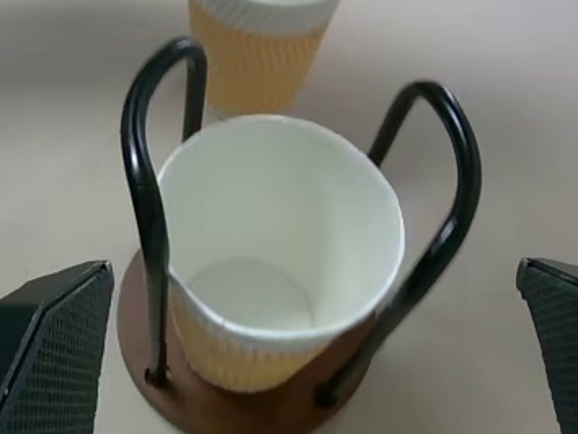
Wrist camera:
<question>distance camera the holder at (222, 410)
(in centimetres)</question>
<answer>Looks like 24.3cm.</answer>
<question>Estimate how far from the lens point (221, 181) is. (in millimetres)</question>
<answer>Point (221, 181) sits about 221mm away.</answer>
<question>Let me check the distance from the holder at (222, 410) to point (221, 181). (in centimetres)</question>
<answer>Roughly 8.8cm in a straight line.</answer>
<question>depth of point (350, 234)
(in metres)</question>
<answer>About 0.222m from the camera.</answer>
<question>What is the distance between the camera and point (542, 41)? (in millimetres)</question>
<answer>Around 399mm.</answer>
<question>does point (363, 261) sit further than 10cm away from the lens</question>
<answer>Yep.</answer>
